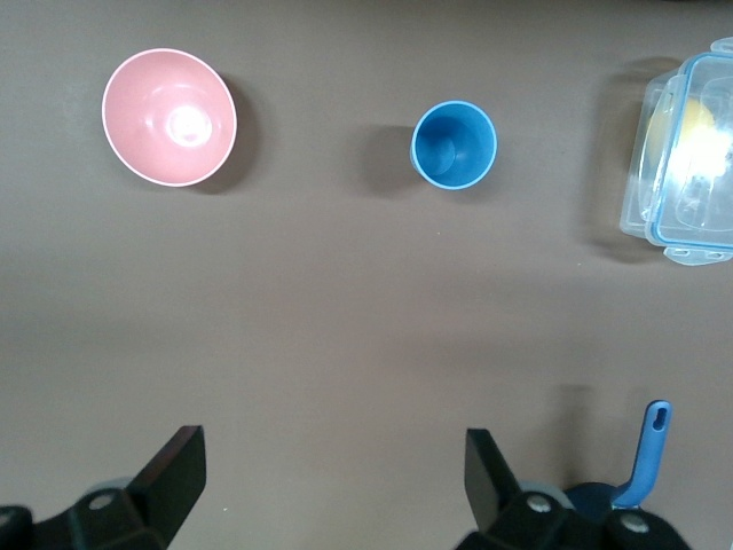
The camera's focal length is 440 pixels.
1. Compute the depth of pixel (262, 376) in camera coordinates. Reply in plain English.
Looks like 575 mm.
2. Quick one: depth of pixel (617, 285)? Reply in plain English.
582 mm, roughly.
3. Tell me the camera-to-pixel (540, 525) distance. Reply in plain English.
Roughly 97 mm from the viewpoint.
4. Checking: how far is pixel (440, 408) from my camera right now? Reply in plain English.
602 mm.
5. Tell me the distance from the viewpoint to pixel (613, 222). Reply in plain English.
Around 564 mm.
